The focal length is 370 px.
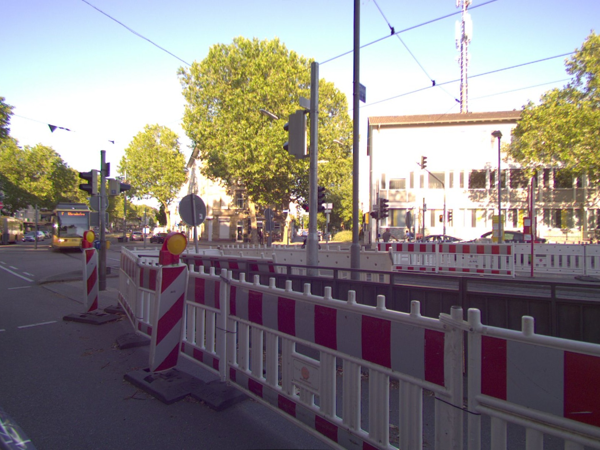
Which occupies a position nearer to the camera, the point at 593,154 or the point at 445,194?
the point at 593,154

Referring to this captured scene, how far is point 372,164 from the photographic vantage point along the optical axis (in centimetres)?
3843

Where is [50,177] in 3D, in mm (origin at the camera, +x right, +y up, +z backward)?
(-44956, 8376, -65929)

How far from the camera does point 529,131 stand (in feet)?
88.2

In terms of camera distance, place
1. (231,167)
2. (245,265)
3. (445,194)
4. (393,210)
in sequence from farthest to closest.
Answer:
(393,210) > (231,167) > (445,194) > (245,265)

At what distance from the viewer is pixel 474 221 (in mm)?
37370

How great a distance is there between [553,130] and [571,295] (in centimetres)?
2228

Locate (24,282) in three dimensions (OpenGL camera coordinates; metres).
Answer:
(-7.72, -1.57, -10.25)

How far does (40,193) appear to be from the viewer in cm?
6673

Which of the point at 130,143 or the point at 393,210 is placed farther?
the point at 130,143

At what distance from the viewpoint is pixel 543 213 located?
119 ft

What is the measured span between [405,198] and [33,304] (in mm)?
34797

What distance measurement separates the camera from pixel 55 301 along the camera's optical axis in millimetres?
7370

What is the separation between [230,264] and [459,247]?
848 cm

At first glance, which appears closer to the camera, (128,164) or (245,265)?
(245,265)

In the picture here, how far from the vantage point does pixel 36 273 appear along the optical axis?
12.5 meters

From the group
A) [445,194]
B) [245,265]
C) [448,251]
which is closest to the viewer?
[245,265]

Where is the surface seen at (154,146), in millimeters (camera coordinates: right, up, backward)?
(-24143, 12582, -61306)

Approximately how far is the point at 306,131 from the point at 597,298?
7.91m

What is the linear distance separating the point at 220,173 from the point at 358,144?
1236 inches

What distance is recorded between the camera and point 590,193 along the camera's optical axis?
35.3 metres

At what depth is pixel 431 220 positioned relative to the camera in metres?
37.9

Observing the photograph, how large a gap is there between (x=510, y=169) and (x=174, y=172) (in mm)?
44697
